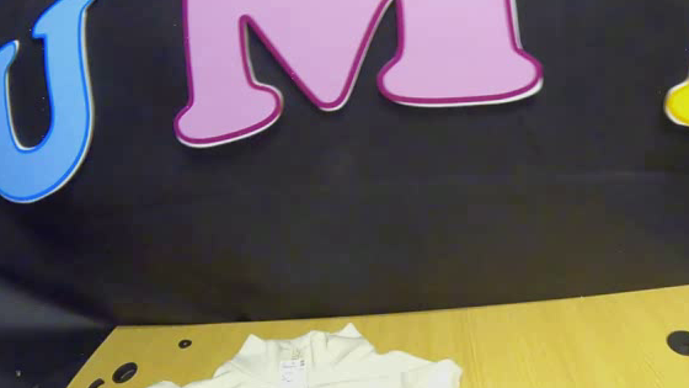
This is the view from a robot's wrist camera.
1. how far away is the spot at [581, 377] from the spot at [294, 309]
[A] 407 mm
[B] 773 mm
A
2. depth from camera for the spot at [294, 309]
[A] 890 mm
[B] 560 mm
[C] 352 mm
B
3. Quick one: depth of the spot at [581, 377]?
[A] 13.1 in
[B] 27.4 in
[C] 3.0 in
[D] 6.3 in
A
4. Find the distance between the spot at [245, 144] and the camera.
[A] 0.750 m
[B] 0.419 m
B
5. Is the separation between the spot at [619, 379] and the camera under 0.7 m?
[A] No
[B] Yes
B
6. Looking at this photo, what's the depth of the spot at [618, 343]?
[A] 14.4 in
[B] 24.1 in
A
